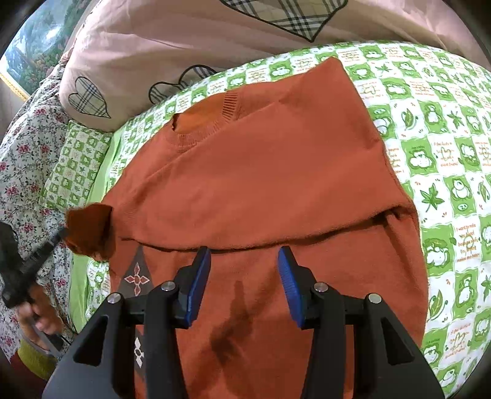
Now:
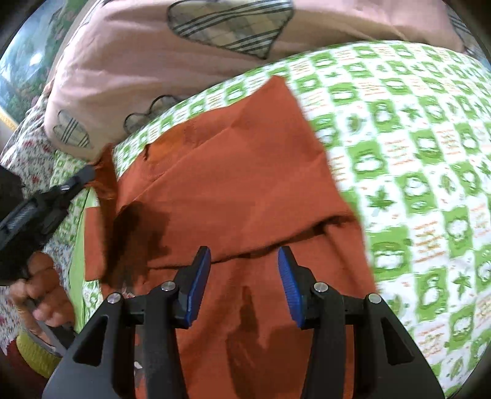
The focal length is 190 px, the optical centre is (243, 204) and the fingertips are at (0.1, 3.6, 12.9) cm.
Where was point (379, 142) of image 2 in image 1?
[430, 141]
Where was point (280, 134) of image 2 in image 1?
[336, 117]
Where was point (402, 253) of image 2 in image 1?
[447, 251]
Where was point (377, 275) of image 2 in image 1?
[428, 270]
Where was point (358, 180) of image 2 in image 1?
[412, 174]
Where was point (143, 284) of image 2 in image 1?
[160, 268]
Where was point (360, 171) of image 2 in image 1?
[414, 166]
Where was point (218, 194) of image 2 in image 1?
[258, 172]
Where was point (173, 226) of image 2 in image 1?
[202, 205]
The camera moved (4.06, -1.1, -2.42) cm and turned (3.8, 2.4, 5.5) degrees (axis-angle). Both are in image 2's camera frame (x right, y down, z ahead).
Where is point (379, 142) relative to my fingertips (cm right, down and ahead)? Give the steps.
Match in image 1: (430, 141)
Lens distortion: too large to triangulate
Depth ≈ 14.8 cm
Right of the camera ≈ 13.7 cm
Down from the camera ≈ -6.3 cm
Offset = (right, down, depth) - fingertips = (13.7, -6.3, 14.8) - (0.1, 3.6, 12.9) = (13.6, -9.9, 1.9) cm
Would the fingertips close on that exact spot? no
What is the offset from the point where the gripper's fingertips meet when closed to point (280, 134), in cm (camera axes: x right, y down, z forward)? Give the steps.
Match in image 1: (336, 117)
Lens distortion: too large to triangulate
Depth ≈ 19.8 cm
Right of the camera ≈ 4.1 cm
Down from the camera ≈ -7.7 cm
Offset = (right, down, depth) - fingertips = (4.1, -7.7, 19.8) - (0.1, 3.6, 12.9) = (4.0, -11.3, 6.9) cm
Would the fingertips close on that exact spot? no
